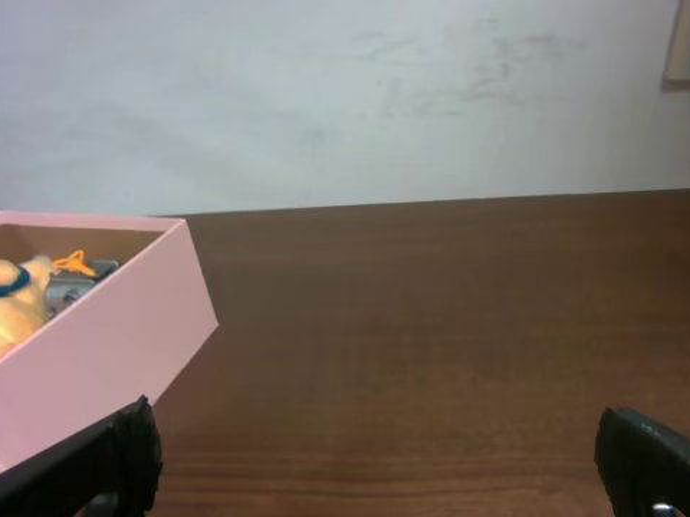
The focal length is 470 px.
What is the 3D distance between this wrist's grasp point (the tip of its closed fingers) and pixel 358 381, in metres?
0.250

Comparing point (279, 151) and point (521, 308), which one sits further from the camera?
point (279, 151)

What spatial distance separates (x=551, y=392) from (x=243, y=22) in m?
0.487

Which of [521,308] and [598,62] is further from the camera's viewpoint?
[598,62]

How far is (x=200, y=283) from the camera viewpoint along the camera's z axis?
390 millimetres

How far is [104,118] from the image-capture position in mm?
596

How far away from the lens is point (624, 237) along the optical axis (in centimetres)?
48.2

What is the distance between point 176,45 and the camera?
545mm

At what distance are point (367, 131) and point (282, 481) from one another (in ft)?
1.369

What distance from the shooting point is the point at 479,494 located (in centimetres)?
25.2

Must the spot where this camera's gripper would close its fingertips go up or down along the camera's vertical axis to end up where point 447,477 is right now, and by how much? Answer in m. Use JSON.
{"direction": "down", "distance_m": 0.091}

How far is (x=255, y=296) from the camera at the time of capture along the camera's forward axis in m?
0.453

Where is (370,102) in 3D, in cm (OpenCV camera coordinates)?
(3.1, -18.6, 55.4)

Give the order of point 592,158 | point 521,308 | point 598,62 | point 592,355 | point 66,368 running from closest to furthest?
point 66,368
point 592,355
point 521,308
point 598,62
point 592,158

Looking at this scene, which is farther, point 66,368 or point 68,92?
point 68,92

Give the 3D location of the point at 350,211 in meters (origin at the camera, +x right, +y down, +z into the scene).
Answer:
(0.008, -0.060, 0.605)

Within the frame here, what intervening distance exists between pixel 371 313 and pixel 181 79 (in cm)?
37.1

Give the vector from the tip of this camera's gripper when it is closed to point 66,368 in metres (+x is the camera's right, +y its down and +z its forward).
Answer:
(-0.162, 0.027, 0.177)

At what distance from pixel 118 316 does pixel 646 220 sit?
1.764 ft

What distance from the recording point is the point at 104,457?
3.10 inches

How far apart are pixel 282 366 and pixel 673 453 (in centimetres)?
31.2

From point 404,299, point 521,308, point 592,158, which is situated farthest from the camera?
point 592,158

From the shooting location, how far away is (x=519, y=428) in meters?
0.286

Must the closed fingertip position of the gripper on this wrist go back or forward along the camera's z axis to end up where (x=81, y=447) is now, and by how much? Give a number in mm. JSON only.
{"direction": "back", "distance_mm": 20}

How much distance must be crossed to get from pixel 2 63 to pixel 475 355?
0.626m

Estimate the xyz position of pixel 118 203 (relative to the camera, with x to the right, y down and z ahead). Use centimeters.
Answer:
(-30.4, -7.5, 65.4)

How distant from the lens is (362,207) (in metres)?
0.615
